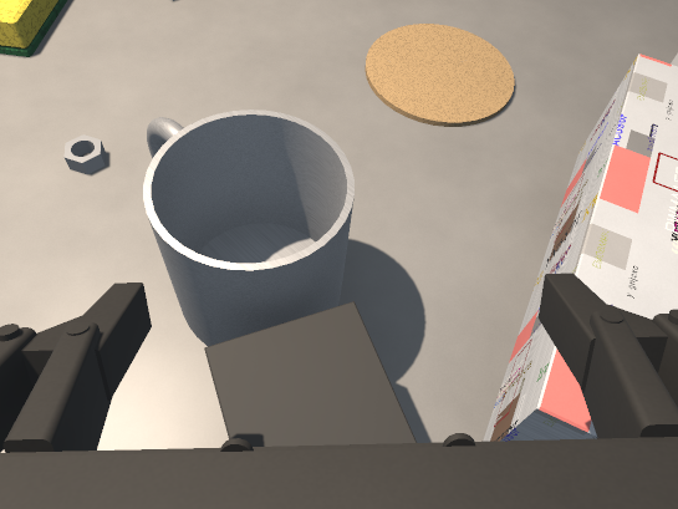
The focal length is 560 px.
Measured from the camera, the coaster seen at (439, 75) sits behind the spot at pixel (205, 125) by six inches.
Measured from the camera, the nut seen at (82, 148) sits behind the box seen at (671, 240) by four inches.
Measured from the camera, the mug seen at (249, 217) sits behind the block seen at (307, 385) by four inches.
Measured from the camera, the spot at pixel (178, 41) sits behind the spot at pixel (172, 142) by six inches.
